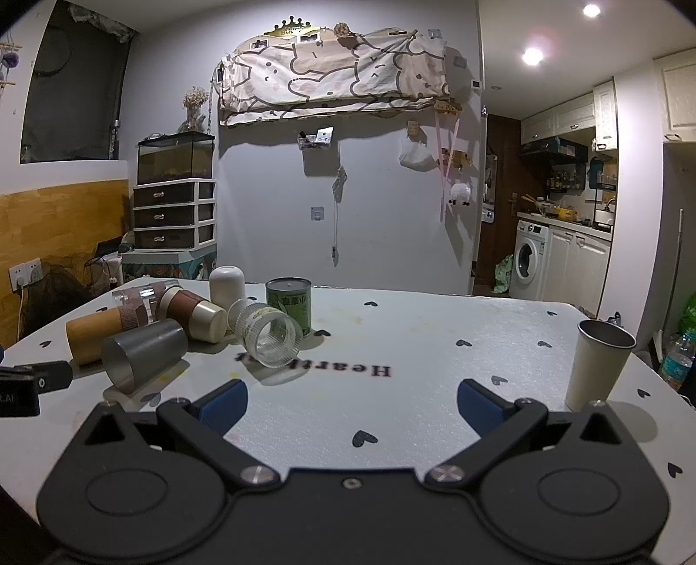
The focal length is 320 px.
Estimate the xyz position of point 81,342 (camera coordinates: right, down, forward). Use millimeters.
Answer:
(-383, 57, 330)

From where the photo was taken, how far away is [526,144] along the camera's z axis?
106.74 inches

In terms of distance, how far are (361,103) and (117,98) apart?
1302 mm

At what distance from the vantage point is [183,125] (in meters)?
1.151

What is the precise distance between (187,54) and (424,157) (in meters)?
1.238

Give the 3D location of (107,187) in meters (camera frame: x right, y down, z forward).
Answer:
(-1.168, -0.536, 1.122)

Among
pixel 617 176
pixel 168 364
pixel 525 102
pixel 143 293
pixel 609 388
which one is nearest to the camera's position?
pixel 609 388

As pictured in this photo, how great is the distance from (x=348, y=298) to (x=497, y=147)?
310.9 cm

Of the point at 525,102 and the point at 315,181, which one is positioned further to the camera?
the point at 525,102

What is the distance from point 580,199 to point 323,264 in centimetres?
258.6

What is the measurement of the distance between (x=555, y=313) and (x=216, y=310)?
692mm

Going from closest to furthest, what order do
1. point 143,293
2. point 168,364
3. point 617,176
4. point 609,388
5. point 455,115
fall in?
point 609,388
point 168,364
point 143,293
point 455,115
point 617,176

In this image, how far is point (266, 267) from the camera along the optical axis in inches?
53.70

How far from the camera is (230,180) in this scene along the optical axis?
1250 mm

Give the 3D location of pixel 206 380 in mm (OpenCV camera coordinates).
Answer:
(-189, 100, 372)

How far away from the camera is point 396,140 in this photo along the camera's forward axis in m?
1.152

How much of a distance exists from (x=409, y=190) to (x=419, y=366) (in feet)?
3.131

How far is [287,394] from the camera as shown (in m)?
0.360

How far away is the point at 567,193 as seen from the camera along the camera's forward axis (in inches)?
101.49

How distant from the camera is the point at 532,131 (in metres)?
2.527

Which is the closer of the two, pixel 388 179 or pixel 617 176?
pixel 388 179

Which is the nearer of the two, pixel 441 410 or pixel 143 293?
pixel 441 410

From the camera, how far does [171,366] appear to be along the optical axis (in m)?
0.377
